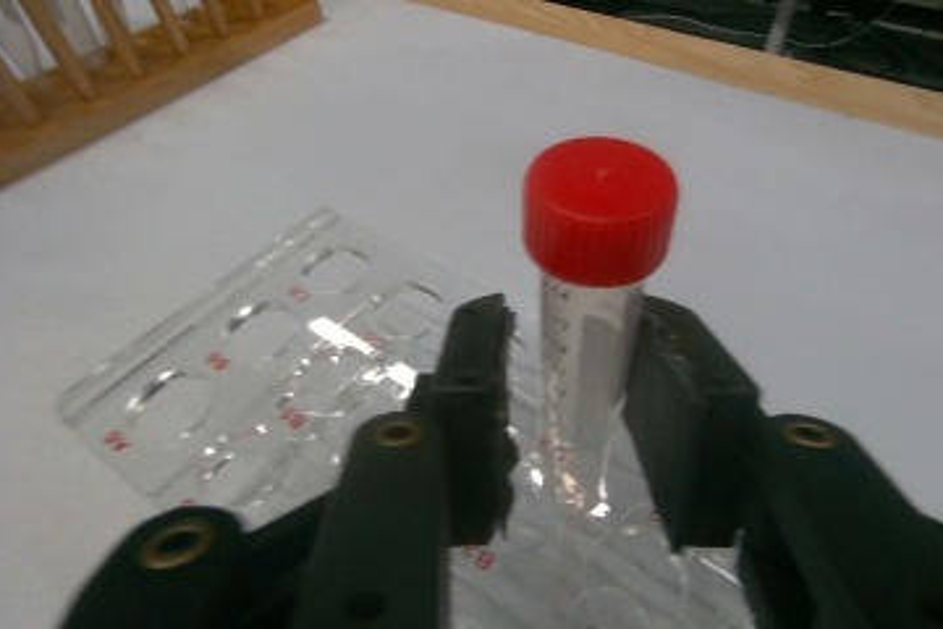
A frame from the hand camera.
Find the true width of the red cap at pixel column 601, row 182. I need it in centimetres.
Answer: 1.6
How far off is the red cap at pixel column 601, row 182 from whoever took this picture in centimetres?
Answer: 6.2
